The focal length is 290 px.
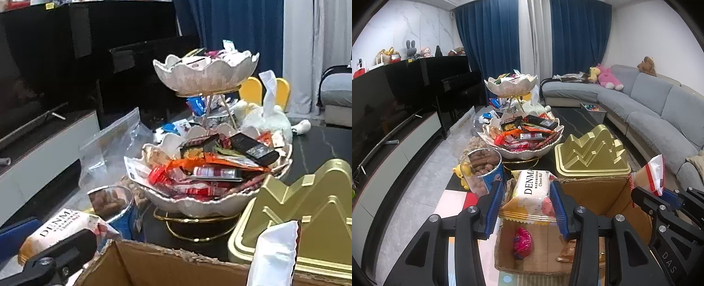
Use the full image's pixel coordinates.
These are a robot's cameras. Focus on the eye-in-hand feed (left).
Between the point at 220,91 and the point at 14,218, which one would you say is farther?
the point at 14,218

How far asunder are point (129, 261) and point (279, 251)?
8.22 inches

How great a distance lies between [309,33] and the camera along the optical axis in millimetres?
2102

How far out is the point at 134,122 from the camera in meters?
0.643

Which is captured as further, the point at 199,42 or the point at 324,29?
the point at 199,42

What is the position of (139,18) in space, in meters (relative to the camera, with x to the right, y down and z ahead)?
(-0.359, -1.041, 2.252)

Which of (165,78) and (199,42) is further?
(199,42)

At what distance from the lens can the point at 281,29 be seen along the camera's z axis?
220.4 cm

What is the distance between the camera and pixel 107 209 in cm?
38.9

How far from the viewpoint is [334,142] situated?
0.753m

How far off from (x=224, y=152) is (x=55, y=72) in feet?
5.366

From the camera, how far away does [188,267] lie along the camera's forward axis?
9.03 inches

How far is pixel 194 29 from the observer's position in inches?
102.94

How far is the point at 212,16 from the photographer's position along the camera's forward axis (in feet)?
7.919

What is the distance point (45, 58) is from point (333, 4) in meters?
2.157

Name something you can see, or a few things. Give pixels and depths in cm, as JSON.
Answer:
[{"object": "white sachet", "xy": [272, 279], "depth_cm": 8.4}, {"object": "open cardboard box", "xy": [208, 273], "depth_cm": 22.1}]

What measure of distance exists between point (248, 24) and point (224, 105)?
1752mm

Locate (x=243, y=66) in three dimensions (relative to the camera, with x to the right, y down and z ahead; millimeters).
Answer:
(108, -135, 480)
